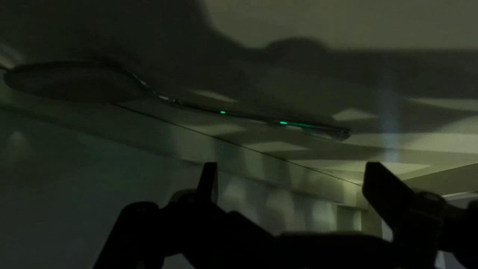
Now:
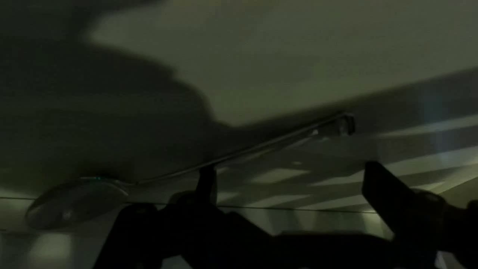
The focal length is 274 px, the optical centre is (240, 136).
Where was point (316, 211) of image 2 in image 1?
[305, 168]
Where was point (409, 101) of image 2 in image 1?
[465, 63]
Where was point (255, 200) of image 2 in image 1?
[257, 140]
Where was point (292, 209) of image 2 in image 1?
[285, 160]
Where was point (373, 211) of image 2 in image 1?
[353, 181]
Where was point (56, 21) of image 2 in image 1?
out of view
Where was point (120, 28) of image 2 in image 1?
out of view
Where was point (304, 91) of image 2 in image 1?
[382, 20]
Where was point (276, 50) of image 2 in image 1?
out of view
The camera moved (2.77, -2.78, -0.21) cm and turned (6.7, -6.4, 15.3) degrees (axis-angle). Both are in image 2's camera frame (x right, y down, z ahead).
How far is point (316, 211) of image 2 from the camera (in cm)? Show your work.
Same point in image 1: (305, 168)
Lens distortion: small
Corrected for the turn = (305, 168) rotated by (-6.7, 6.4, -15.3) degrees = (350, 179)
Disparity in x = 350 - 316 = 34 px
Pixels from centre = 350 - 240 = 110 px
Depth = (focal length × move right - pixels from centre × move ahead) / disparity = (274 × 2.77 - 110 × (-0.21)) / 34 = (758.98 - (-23.1)) / 34 = 782.08 / 34 = 23.0 cm
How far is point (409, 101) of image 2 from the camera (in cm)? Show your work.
Same point in image 1: (465, 63)
Lens distortion: small
Corrected for the turn = (465, 63) rotated by (-6.7, 6.4, -15.3) degrees = (485, 27)
Disparity in x = 485 - 409 = 76 px
Pixels from centre = 485 - 240 = 245 px
Depth = (focal length × move right - pixels from centre × move ahead) / disparity = (274 × 2.77 - 245 × (-0.21)) / 76 = (758.98 - (-51.45)) / 76 = 810.43 / 76 = 10.7 cm
